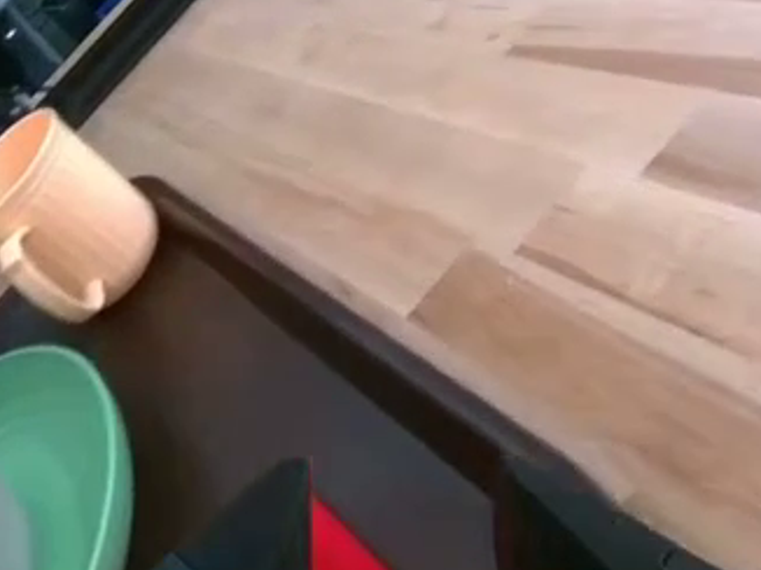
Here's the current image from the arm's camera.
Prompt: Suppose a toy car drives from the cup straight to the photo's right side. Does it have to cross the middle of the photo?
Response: Yes

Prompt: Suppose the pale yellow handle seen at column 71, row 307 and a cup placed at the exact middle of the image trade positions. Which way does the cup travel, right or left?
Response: Left

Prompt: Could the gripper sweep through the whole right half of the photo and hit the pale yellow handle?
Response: No

